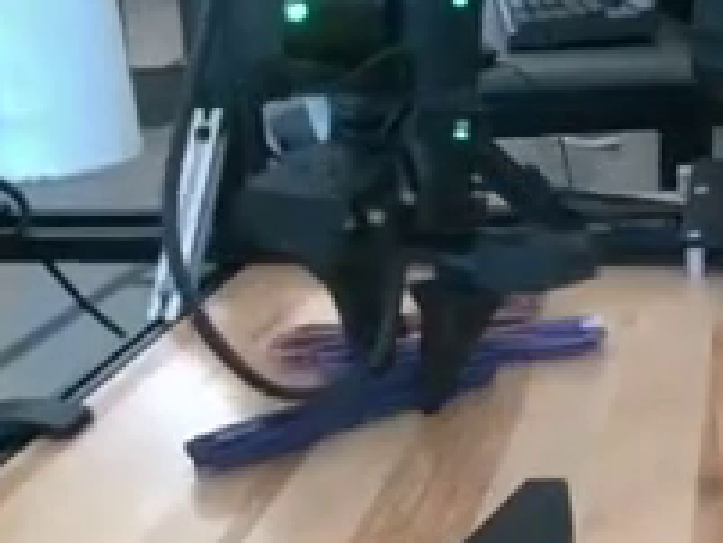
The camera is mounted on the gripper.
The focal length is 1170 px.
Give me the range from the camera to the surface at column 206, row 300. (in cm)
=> roughly 75.5 cm
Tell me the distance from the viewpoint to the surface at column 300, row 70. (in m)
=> roughly 0.493 m
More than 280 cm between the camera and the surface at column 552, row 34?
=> nope
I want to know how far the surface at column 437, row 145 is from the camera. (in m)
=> roughly 0.527 m
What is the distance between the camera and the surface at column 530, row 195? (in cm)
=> roughly 75.3 cm
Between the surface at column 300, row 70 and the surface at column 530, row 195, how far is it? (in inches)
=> roughly 11.6 in
